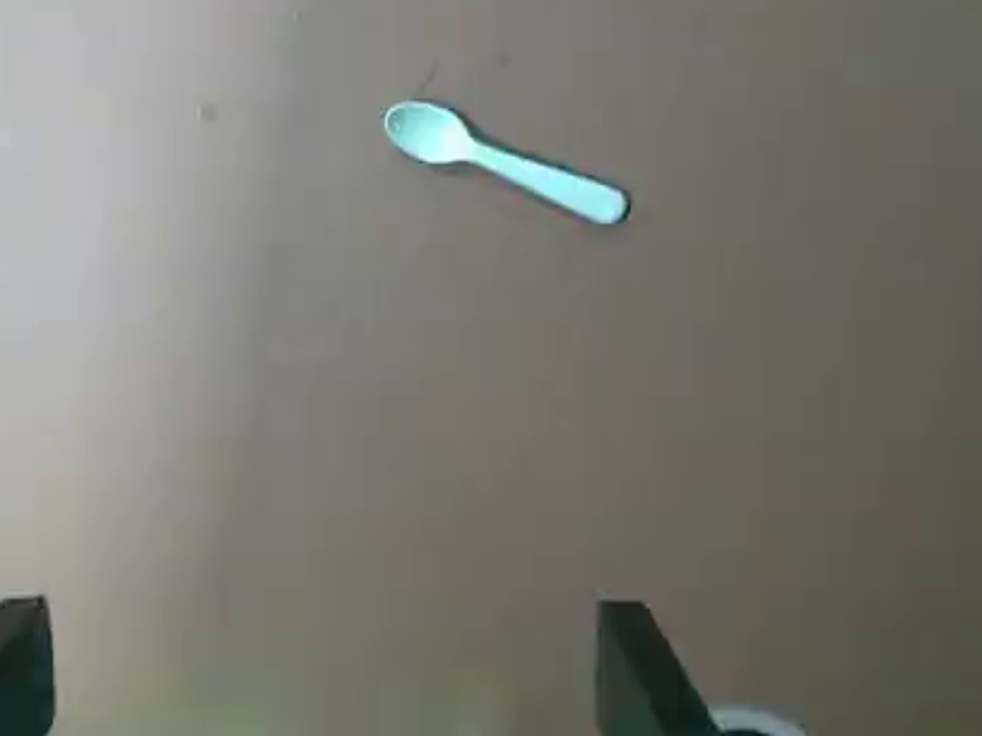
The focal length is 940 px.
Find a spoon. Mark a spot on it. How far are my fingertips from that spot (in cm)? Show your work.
Where the fingertips would meet: at (332, 611), depth ≈ 15.6 cm
Spoon: at (424, 131), depth ≈ 57.3 cm
Ahead = object depth - fingertip depth = 57.3 - 15.6 = 41.7 cm
Right of the fingertips ≈ 3.4 cm
Down from the fingertips ≈ -15.0 cm
Total distance = √(ahead² + right² + down²) = √(41.7² + 3.4² + (-15.0)²) = 44.4 cm
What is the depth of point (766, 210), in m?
0.58
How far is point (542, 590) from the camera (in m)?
0.65
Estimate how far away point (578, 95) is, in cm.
56.6
